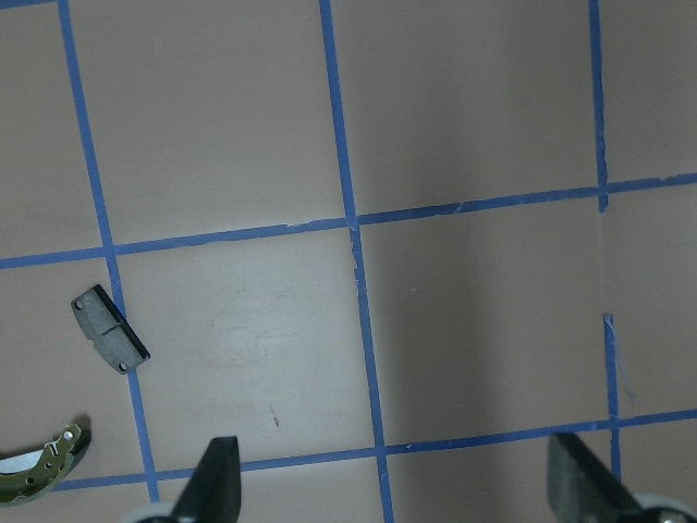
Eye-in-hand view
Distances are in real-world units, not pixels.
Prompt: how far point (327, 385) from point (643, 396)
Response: 322 millimeters

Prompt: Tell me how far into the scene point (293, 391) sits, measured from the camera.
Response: 514 millimeters

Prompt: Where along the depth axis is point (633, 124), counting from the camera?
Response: 477 millimeters

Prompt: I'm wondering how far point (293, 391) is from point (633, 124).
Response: 419 millimeters

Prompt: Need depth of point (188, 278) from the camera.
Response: 498 millimeters

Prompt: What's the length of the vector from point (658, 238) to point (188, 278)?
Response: 461 millimeters

